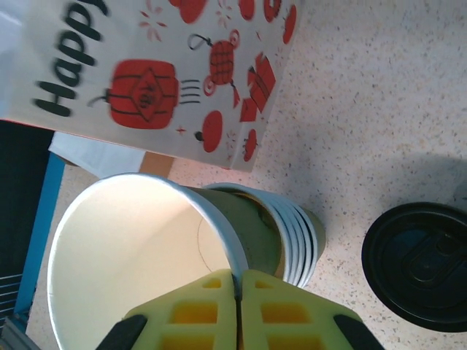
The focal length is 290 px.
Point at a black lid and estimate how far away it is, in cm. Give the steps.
Pixel: (414, 251)
Opposite edges: (414, 203), (414, 323)
Size in the image = 323 − 203 = 120 px
True size ≈ 8.9 cm
Depth = focal length × true size / size in the image = 290 × 8.9 / 120 = 21.5 cm
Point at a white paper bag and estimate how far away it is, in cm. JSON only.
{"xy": [176, 78], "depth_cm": 20.0}
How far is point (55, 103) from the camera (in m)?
0.137
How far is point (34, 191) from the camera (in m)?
0.581
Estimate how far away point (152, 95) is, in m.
0.186
